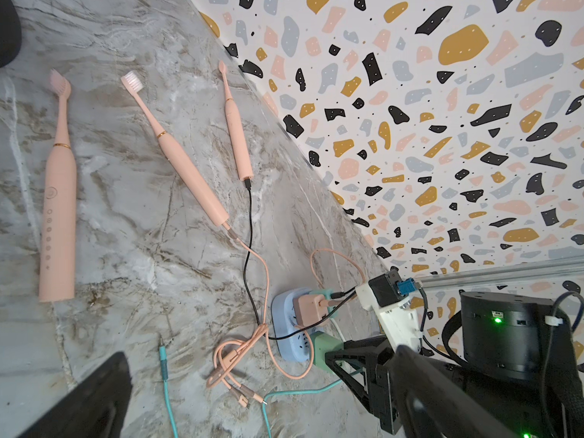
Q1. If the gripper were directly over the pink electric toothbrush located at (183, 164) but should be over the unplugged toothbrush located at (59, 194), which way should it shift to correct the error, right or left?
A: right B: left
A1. B

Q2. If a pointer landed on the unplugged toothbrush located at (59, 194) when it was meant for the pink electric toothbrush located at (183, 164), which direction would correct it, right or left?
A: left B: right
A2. B

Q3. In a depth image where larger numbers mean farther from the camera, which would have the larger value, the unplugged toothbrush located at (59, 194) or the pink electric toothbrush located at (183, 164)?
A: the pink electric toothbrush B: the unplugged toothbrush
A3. A

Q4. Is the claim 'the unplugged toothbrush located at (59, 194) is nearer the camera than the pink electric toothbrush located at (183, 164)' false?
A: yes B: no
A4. B

